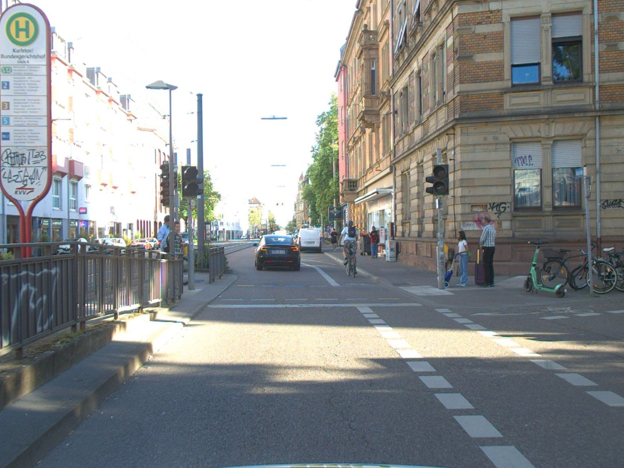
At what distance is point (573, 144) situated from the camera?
19456 mm

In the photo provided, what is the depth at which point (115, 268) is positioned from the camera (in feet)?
27.6

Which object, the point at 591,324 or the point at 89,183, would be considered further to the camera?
the point at 89,183

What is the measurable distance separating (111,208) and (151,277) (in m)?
61.2

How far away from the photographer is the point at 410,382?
6.26 meters

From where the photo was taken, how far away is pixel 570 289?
13.7 m

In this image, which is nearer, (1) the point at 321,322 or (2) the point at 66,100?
(1) the point at 321,322

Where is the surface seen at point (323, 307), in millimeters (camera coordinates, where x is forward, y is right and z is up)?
(12267, 215, -1359)

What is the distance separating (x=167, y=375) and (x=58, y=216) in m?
50.5

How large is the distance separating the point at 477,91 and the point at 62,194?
142 ft

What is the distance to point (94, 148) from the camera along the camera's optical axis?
63.0m

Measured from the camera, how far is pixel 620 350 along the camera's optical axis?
7.75m

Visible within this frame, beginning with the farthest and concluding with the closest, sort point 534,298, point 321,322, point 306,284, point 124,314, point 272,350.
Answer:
1. point 306,284
2. point 534,298
3. point 321,322
4. point 124,314
5. point 272,350

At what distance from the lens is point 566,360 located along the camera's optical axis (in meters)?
7.23

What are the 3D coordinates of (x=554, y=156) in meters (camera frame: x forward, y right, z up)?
(19.60, 7.53, 2.30)

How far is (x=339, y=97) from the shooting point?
2344 inches

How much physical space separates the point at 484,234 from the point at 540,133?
488 cm

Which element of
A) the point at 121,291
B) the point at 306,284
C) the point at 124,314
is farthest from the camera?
the point at 306,284

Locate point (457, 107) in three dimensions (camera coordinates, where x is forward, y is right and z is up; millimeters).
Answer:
(20296, 4692, 3881)

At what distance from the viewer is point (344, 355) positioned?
24.8 ft

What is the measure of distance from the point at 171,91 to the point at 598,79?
42.1 feet

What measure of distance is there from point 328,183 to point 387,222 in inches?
1541

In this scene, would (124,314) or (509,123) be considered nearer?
(124,314)
